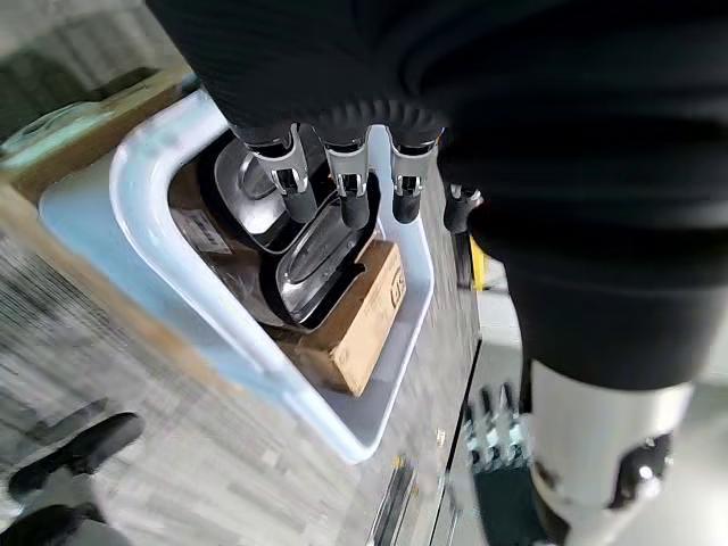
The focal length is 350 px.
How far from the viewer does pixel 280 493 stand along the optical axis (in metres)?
1.053

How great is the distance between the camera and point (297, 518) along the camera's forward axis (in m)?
1.115

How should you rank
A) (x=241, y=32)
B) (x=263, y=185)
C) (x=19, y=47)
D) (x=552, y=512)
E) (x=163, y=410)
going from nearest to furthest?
(x=241, y=32) → (x=552, y=512) → (x=263, y=185) → (x=19, y=47) → (x=163, y=410)

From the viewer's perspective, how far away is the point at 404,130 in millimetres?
113

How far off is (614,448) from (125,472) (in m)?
0.869

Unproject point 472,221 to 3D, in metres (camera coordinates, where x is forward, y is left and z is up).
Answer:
(0.072, -0.020, 0.015)

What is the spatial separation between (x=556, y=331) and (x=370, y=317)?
503 mm

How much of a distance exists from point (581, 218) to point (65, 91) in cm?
71.3

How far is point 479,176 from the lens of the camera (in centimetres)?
6.2

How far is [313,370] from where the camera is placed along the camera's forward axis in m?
0.568

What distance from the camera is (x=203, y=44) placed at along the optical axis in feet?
0.218

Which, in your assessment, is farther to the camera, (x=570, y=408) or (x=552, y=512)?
(x=552, y=512)

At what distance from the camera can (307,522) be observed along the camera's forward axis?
1.158 m

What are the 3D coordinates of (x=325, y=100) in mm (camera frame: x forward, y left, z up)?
(76, 10, 41)

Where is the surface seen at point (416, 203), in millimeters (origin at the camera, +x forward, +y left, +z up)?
(177, -22, 45)

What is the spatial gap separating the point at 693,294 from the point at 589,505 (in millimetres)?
75

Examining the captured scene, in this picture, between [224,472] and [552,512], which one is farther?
[224,472]

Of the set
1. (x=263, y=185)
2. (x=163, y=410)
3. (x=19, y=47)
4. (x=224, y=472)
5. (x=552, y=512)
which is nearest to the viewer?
(x=552, y=512)

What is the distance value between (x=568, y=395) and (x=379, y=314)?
519 millimetres

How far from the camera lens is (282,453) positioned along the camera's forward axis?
1044 mm

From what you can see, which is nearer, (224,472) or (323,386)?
(323,386)

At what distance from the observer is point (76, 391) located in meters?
0.632

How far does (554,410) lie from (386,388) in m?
0.540
